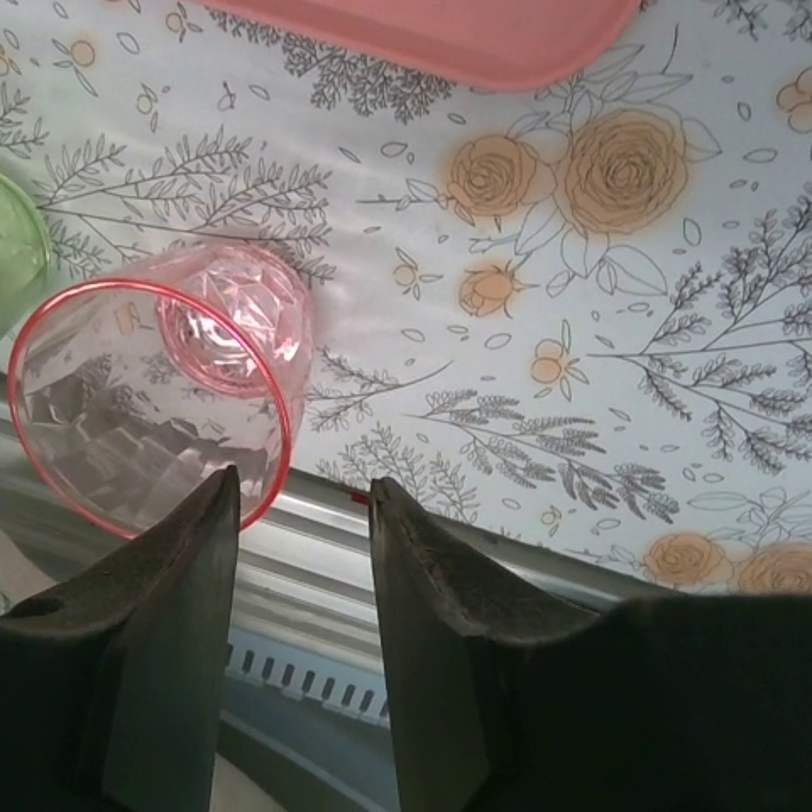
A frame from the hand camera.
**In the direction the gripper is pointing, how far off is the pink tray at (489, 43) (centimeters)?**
Approximately 13.3 cm.

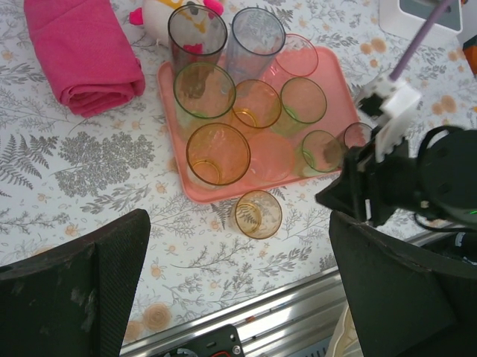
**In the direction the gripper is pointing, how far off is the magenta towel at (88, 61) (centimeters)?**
Approximately 32.1 cm.

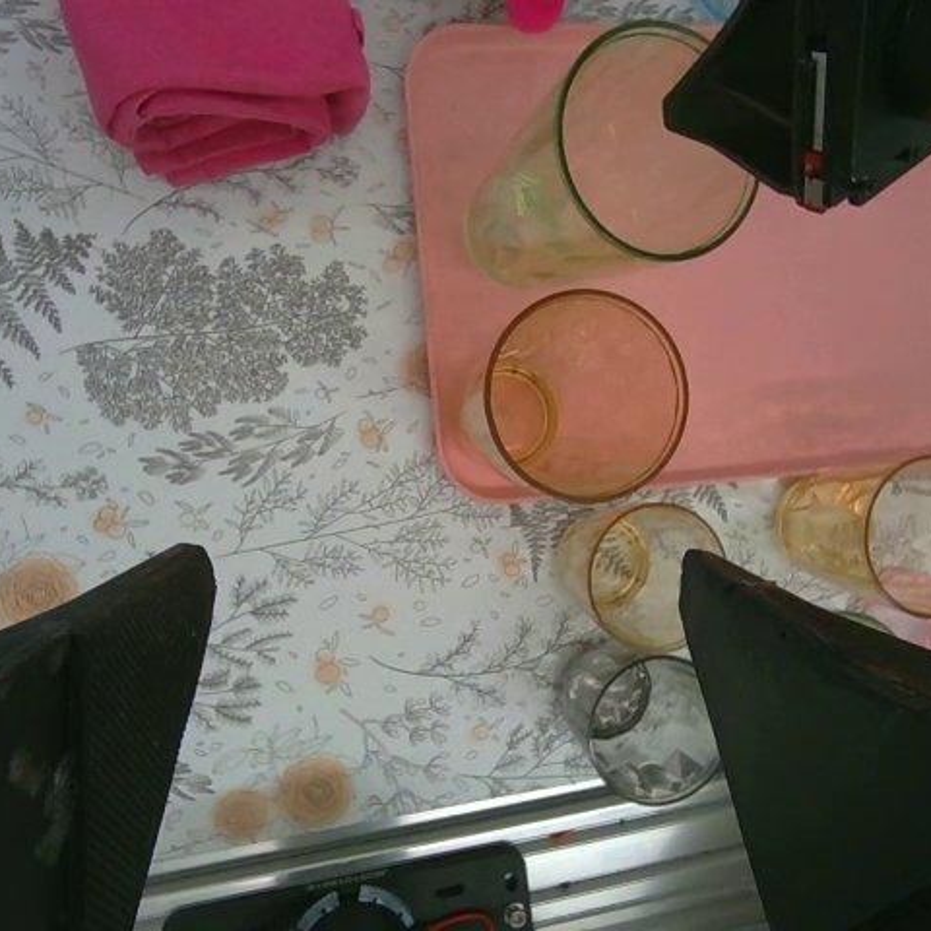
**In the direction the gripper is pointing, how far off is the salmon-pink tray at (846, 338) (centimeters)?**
Approximately 28.6 cm.

